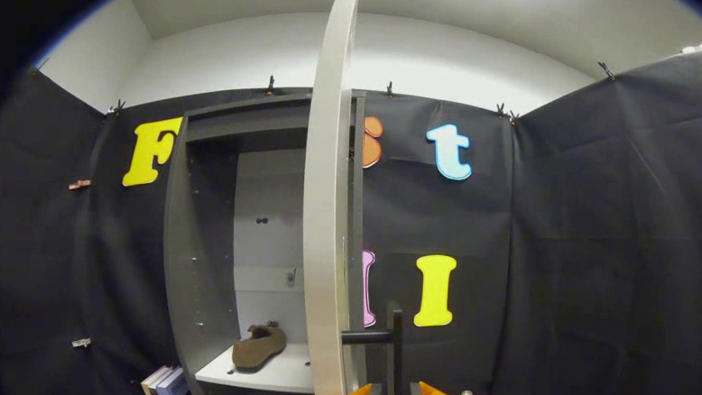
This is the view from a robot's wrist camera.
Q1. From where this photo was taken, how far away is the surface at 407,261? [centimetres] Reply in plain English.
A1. The depth is 109.0 centimeters.

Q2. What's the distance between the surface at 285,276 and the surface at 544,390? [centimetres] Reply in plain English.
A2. Just about 105.8 centimeters.

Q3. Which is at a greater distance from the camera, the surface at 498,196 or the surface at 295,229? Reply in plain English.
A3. I think the surface at 498,196.

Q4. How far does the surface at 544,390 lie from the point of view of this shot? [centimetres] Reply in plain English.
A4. Around 69.4 centimeters.

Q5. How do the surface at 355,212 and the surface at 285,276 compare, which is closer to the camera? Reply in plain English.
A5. The surface at 355,212 is in front.

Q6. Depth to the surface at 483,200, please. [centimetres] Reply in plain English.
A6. Approximately 114.5 centimeters.

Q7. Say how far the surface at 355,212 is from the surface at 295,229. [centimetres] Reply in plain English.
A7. Best guess: 35.5 centimeters.

